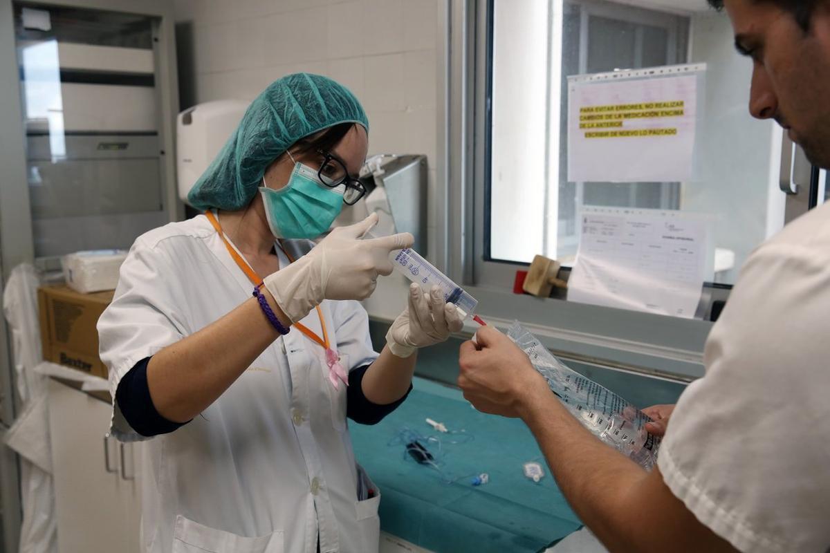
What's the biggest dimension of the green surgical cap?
Somewhere around 29 centimeters.
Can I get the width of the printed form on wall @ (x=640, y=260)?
Just about 24 centimeters.
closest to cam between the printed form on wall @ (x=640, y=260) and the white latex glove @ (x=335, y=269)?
The white latex glove is closer to the camera.
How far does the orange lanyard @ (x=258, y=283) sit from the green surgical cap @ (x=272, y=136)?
It comes to 23 centimeters.
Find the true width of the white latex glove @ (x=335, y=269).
I'd put it at 9 centimeters.
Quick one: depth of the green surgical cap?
The depth is 166 centimeters.
